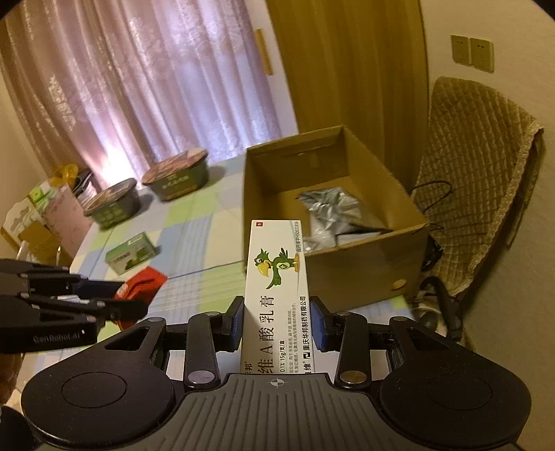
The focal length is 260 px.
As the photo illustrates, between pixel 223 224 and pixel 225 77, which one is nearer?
pixel 223 224

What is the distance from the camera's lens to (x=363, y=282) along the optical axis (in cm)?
30.4

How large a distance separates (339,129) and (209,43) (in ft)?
4.04

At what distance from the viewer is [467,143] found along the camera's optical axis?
546 millimetres

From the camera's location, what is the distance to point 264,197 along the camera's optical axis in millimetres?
593

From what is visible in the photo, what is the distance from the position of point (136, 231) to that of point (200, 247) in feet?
0.84

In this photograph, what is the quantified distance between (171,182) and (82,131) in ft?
4.51

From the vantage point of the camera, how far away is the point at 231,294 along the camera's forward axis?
0.42 meters

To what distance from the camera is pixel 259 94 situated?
55.48 inches

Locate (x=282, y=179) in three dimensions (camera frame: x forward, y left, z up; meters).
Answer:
(0.570, -0.010, 0.136)

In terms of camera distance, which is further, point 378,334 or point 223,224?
point 223,224

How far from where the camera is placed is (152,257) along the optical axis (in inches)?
21.40

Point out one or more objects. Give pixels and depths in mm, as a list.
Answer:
- white ointment carton (278, 278): 150 mm
- green carton (129, 256): 515 mm

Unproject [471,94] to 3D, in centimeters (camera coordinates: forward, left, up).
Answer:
(45.9, -51.2, 38.7)

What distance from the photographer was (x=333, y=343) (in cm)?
9.5

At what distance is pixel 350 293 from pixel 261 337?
220mm

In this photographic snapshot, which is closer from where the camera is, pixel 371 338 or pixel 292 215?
pixel 371 338

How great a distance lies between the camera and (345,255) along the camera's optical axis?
0.27 m
